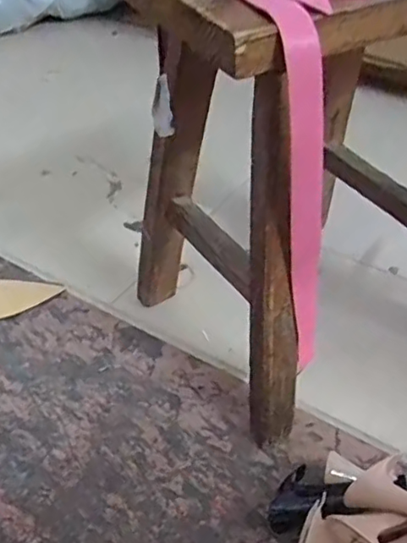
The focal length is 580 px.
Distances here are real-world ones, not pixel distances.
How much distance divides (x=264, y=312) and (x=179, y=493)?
0.222 metres

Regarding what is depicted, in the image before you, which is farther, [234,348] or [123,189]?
[123,189]

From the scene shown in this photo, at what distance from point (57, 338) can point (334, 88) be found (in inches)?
18.71

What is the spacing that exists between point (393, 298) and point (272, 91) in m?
0.443

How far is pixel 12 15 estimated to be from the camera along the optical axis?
153.4 cm

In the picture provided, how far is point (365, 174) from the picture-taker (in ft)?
2.435

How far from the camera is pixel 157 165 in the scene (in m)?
0.673

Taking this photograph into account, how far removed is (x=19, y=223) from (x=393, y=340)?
0.630 meters

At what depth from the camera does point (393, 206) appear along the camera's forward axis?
0.705 meters

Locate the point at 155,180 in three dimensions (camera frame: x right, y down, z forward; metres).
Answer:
(-0.055, -0.103, 0.687)

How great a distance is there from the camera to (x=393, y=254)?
33.20 inches

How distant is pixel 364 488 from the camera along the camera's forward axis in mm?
495

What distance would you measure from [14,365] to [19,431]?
0.354 feet

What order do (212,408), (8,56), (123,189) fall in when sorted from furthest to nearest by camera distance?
(8,56)
(123,189)
(212,408)

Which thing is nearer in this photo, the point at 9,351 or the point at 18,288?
the point at 9,351

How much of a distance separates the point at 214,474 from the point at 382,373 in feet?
0.839

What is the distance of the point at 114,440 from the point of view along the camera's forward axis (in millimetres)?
655

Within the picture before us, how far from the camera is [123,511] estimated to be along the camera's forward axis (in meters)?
0.591

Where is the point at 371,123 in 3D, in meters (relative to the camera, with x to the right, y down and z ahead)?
(0.419, -0.365, 1.471)

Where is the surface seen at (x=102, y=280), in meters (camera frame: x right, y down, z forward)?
(-0.152, 0.015, 0.889)

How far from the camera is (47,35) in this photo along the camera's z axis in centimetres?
156.2

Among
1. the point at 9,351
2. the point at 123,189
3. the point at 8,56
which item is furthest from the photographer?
the point at 8,56

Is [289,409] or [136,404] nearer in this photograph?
[289,409]
